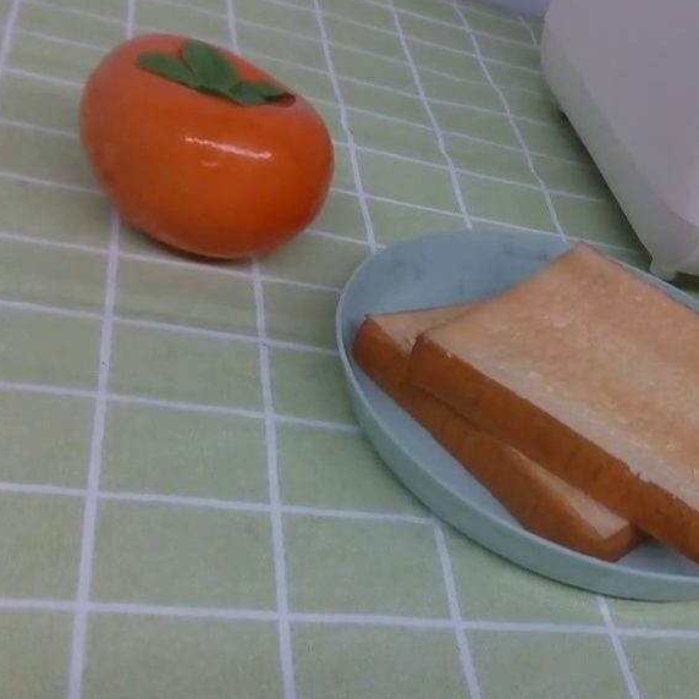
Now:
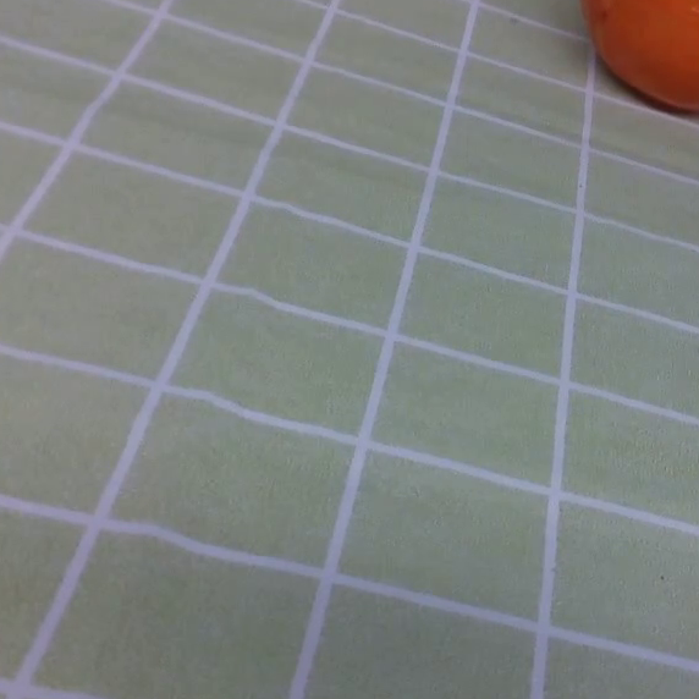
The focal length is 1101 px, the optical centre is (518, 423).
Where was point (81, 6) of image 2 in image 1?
out of view
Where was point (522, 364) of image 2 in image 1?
[28, 594]
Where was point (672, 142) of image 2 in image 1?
[214, 295]
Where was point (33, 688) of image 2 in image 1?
out of view
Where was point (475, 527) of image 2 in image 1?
out of view
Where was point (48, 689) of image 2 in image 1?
out of view
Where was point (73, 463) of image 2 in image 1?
out of view
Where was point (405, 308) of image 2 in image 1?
out of view
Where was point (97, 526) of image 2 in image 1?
out of view
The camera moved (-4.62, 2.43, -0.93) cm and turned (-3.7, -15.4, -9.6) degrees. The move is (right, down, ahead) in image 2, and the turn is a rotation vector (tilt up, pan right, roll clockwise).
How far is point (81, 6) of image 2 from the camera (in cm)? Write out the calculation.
Same point in image 1: out of view, so can't triangulate
Depth by eye ~ 34.0 cm
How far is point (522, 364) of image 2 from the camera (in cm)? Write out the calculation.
Same point in image 1: (28, 594)
Lens distortion: small
With the camera's turn undone = (28, 594) rotated by (3.7, 15.4, 9.6) degrees = (339, 458)
Disparity in x = 339 - 522 = -183 px
Pixels from centre = 339 - 518 = -179 px
Depth = (focal length * move right - pixels from centre * move ahead) / disparity = (1101 * (-4.62) - (-179) * (-0.93)) / (-183) = (-5086.62 - 166.47) / (-183) = -5253.09 / (-183) = 28.7 cm
